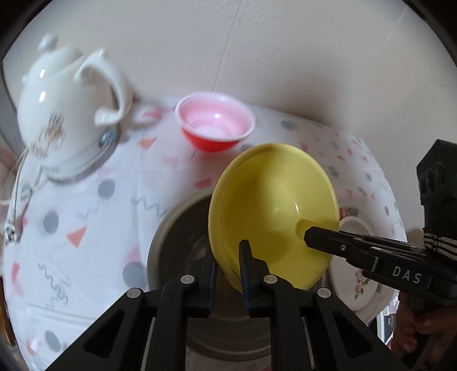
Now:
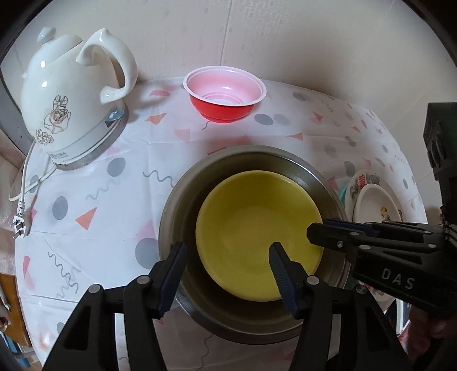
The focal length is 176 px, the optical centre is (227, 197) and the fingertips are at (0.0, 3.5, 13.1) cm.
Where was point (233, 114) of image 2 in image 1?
[221, 146]
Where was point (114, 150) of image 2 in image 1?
[105, 171]
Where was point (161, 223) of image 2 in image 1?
[151, 249]
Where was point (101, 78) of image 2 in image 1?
[97, 99]
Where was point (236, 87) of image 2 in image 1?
[226, 116]
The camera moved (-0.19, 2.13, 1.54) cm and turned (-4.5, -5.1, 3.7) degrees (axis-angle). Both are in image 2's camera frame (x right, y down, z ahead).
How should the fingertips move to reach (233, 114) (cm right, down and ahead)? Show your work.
Match in image 1: (221, 146)
Lens distortion: too large to triangulate
Depth ~ 20.8 cm
Right of the camera ~ 0.9 cm
Down from the camera ~ -10.8 cm
Offset = (right, down, depth) - fingertips = (0.9, -10.8, 20.8) - (0.0, 3.5, 13.1) = (0.9, -14.3, 7.7) cm
Between the fingers? no
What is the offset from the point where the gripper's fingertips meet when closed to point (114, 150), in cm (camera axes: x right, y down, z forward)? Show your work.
Match in image 1: (105, 171)
Lens distortion: too large to triangulate
Depth ~ 19.2 cm
Right of the camera ~ -14.9 cm
Down from the camera ~ -6.2 cm
Offset = (right, down, depth) - fingertips = (-14.9, -6.2, 19.2) - (0.0, 3.5, 13.1) = (-14.9, -9.7, 6.1) cm
Between the fingers? no
